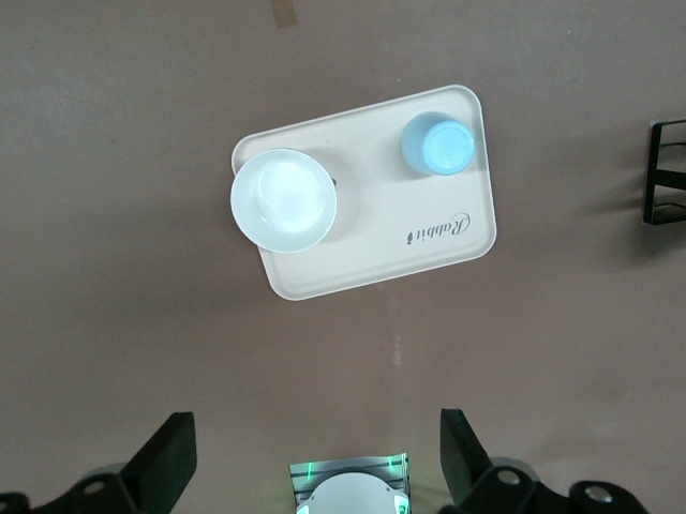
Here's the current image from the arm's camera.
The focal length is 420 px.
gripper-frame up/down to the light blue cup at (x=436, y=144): Up: 159 mm.
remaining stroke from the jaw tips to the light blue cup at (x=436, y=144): 274 mm.
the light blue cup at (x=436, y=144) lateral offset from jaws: Right: 102 mm.
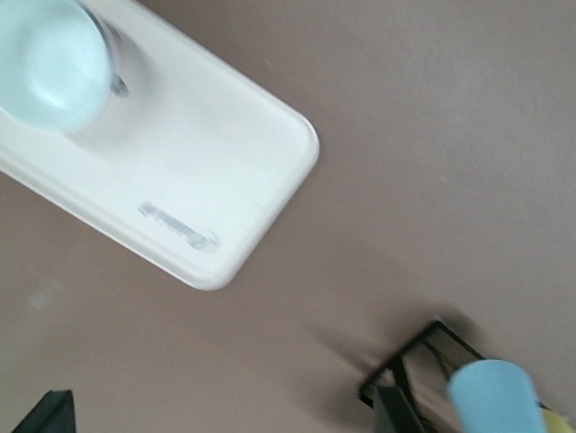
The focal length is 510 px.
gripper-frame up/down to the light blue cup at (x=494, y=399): Down: 129 mm.
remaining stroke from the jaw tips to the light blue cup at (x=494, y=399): 261 mm.
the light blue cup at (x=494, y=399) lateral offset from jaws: Right: 214 mm.
